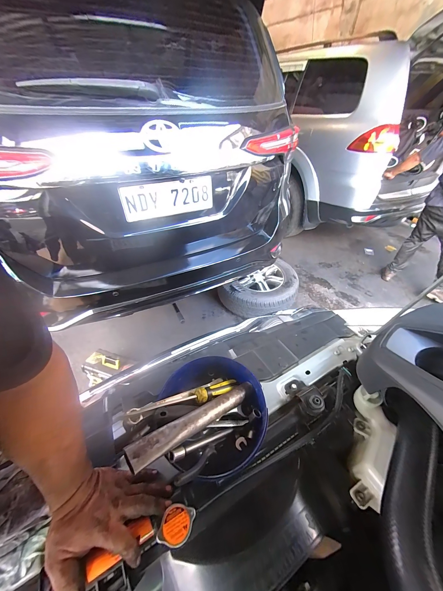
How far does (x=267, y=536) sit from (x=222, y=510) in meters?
0.08

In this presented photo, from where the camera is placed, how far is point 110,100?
69.6cm

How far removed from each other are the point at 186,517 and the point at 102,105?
1078 mm

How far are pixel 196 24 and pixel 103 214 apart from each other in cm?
75.5

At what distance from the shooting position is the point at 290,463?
42.1 centimetres

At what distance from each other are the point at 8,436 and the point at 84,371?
1293 millimetres

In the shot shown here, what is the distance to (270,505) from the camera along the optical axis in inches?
14.58

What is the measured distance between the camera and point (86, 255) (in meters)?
1.35

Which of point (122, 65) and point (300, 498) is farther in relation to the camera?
point (122, 65)

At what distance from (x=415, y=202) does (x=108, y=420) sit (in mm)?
2866

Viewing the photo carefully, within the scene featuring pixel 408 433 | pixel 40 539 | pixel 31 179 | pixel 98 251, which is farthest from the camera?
pixel 98 251

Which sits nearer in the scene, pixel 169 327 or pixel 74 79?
pixel 74 79

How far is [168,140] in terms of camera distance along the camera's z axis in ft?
2.57

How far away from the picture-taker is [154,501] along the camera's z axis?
335 millimetres

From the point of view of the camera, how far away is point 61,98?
64.7 centimetres

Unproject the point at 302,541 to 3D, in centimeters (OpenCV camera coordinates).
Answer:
(12.3, 37.3, 32.9)

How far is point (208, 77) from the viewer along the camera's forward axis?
0.82 meters

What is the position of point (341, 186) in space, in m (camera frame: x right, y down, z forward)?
(1.109, -1.003, 1.996)

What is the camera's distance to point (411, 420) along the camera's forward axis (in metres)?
0.42

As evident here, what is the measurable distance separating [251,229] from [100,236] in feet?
2.98

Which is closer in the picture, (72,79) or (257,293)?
(72,79)

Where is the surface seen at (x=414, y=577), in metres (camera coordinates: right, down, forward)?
(0.244, 0.356, 0.273)

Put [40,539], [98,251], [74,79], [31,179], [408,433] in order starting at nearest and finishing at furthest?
[40,539] → [408,433] → [74,79] → [31,179] → [98,251]
